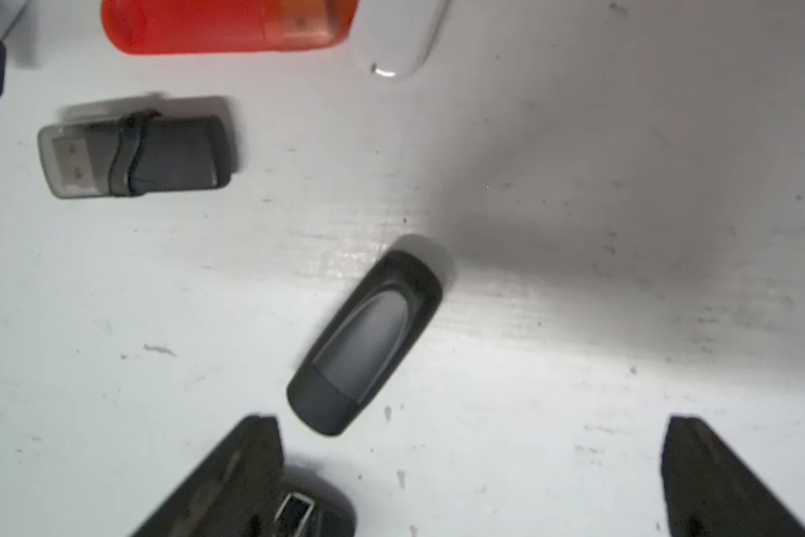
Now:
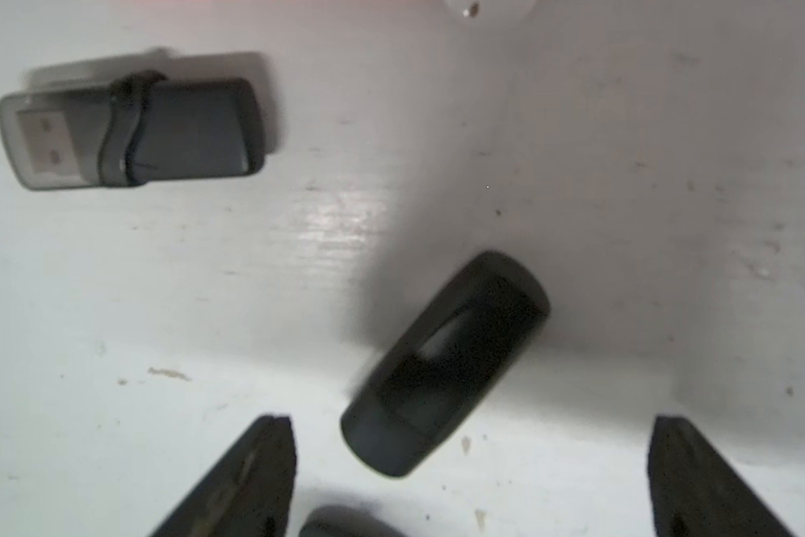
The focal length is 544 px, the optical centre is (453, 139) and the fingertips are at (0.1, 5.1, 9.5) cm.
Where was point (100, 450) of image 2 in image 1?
[104, 415]
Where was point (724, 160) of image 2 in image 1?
[568, 181]
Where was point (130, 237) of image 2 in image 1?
[132, 238]
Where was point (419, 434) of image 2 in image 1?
[349, 401]
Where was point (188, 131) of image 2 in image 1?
[174, 155]
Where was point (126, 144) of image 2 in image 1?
[129, 164]
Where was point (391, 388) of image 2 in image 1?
[326, 363]
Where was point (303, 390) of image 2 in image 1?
[260, 364]
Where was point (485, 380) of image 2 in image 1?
[399, 357]
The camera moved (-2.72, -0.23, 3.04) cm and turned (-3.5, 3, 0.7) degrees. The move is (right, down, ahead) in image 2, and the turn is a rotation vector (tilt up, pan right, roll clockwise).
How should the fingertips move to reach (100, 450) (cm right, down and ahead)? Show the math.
In image 1: (104, 415)
Lens distortion: small
Corrected for the turn = (104, 415) rotated by (3.5, -3, -0.7) degrees = (77, 388)
Parallax in y = 388 - 450 = -62 px
Pixels from centre = 388 - 139 = 249 px
Depth = (focal length * move down - pixels from centre * move ahead) / parallax = (544 * (-0.23) - 249 * 3.04) / (-62) = (-125.12 - 756.96) / (-62) = -882.08 / (-62) = 14.2 cm
Right of the camera ≈ -9.3 cm
Down from the camera ≈ 7.6 cm
From the fingertips = (right, down, depth) - fingertips = (-9.3, 7.6, 14.2) - (0.1, 5.1, 9.5) = (-9.4, 2.5, 4.7) cm
Between the fingers? no
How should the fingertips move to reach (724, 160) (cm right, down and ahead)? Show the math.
In image 1: (568, 181)
Lens distortion: small
Corrected for the turn = (568, 181) rotated by (3.5, -3, -0.7) degrees = (539, 146)
Parallax in x = 539 - 724 = -185 px
Pixels from centre = 539 - 453 = 86 px
Depth = (focal length * move right - pixels from centre * move ahead) / parallax = (544 * (-2.72) - 86 * 3.04) / (-185) = (-1479.68 - 261.44) / (-185) = -1741.12 / (-185) = 9.4 cm
Right of the camera = (x - centre x) * depth / focal length = (724 - 453) * 9.4 / 544 = 4.7 cm
Down from the camera = (y - centre y) * depth / focal length = (160 - 139) * 9.4 / 544 = 0.4 cm
From the fingertips = (right, down, depth) - fingertips = (4.7, 0.4, 9.4) - (0.1, 5.1, 9.5) = (4.6, -4.7, -0.1) cm
Between the fingers? no
